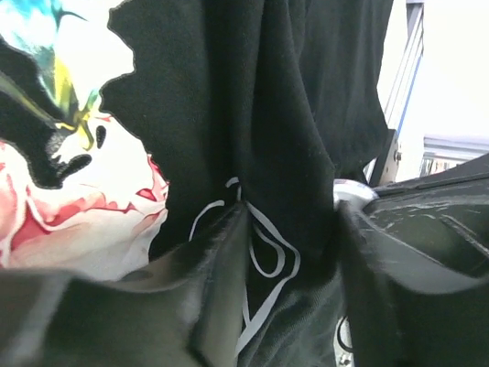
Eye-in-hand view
Q1. Which should a helper touch first if told to work through the objects from right to left in this photo, the white lettering at column 266, row 254 or the brooch at column 354, row 190?
A. the brooch
B. the white lettering
A1. A

Q2. Looking from the bottom of the picture upward, is the white lettering at column 266, row 254 seen earlier than the brooch at column 354, row 190?
A. no
B. yes
A2. B

